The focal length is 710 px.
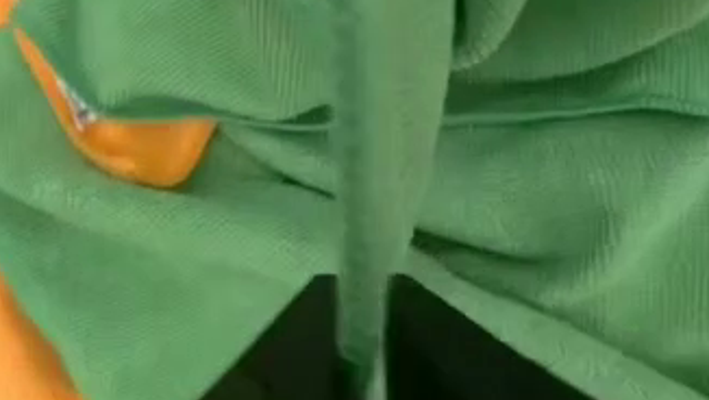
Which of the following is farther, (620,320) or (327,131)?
(327,131)

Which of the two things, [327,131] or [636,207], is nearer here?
[636,207]

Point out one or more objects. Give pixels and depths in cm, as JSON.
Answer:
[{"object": "green towel", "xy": [357, 275], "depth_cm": 8.7}]

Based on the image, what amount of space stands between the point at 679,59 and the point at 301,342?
0.171 metres

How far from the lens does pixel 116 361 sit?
0.768 ft

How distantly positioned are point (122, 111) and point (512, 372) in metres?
0.192

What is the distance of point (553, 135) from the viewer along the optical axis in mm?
214

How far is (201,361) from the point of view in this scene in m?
0.235

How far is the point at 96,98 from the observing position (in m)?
0.238

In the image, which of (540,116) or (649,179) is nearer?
(649,179)

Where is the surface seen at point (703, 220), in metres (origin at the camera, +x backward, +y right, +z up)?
(-0.195, 0.093, -0.005)

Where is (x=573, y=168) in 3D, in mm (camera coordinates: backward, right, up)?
(-207, 62, 9)

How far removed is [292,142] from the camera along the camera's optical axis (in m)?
0.240

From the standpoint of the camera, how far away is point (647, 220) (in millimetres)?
197

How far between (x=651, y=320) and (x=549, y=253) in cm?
3.3

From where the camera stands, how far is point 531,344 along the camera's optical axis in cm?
20.8

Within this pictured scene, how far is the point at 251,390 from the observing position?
0.068 metres

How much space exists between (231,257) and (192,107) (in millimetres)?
50
